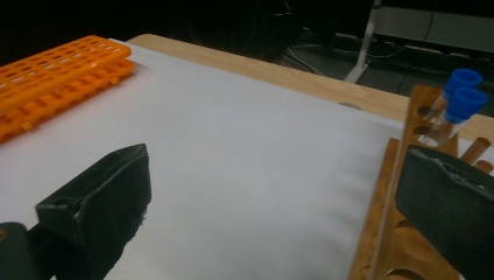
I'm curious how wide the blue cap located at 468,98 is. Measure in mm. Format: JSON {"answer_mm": 16}
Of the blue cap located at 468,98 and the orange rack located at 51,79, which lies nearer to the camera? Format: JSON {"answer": "blue cap"}
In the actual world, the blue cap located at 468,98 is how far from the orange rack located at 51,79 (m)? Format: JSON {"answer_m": 0.463}
